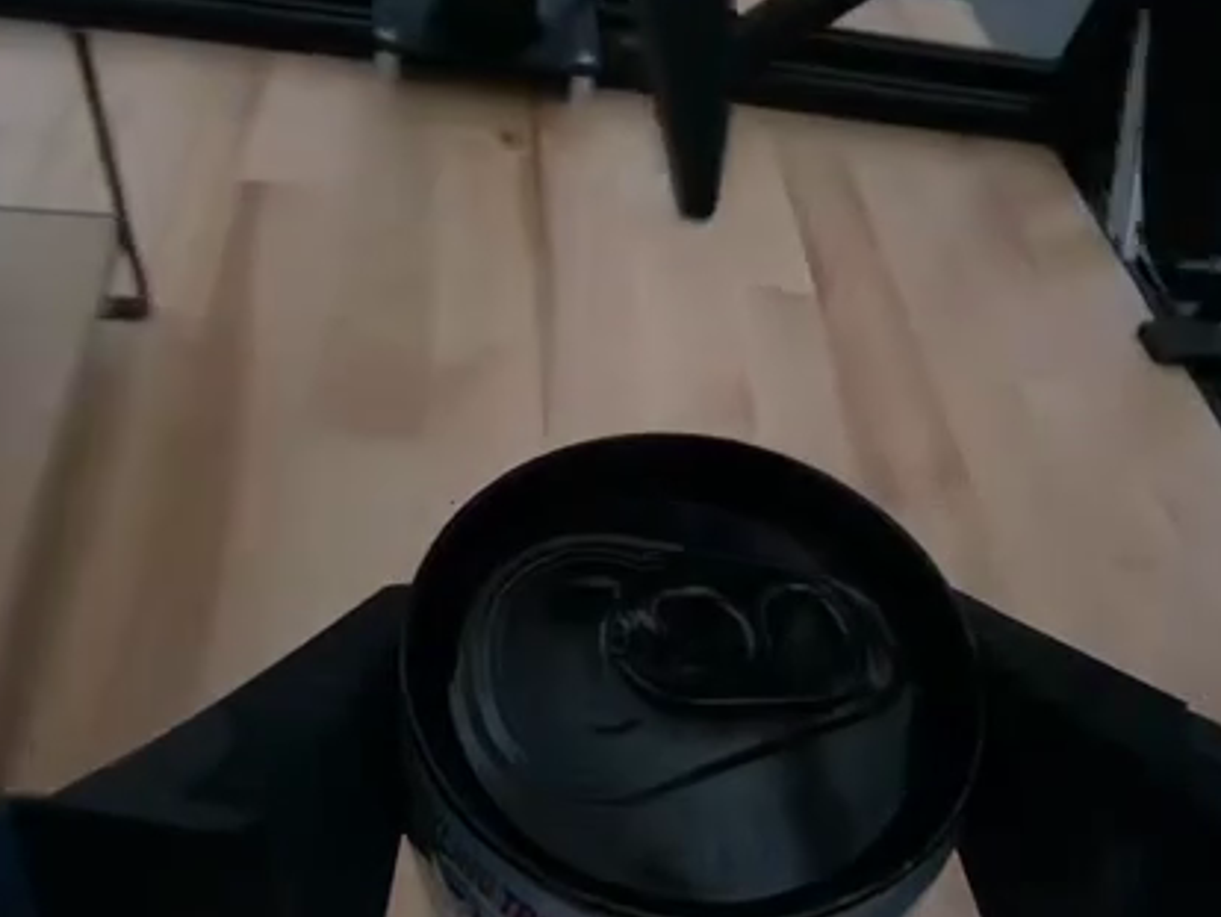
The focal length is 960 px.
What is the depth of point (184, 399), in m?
0.37
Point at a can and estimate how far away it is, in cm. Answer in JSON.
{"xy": [691, 703], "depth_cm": 8.5}
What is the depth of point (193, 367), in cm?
38.0
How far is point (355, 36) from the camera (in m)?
0.53
